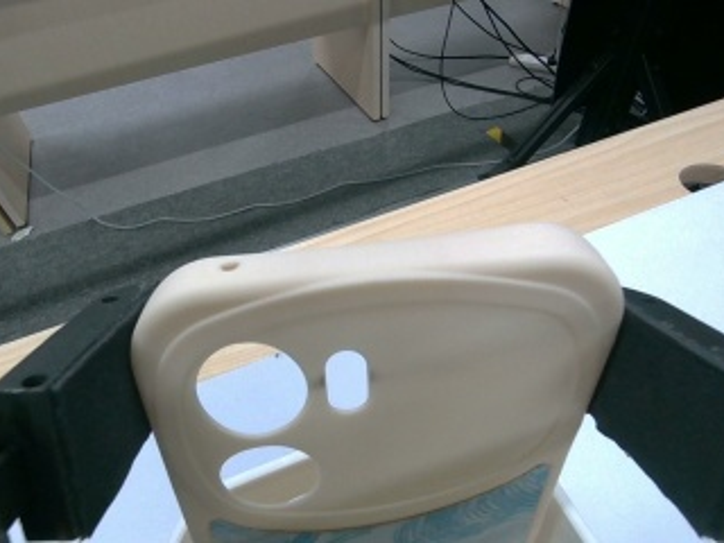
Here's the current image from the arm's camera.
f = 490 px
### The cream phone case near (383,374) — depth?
7.9 centimetres

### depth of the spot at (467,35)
209.0 centimetres

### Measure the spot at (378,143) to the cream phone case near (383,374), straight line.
159.0 centimetres

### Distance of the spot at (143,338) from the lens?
7.2 centimetres

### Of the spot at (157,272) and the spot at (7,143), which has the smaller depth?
The spot at (157,272)

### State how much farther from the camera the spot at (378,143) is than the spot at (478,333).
153.1 centimetres

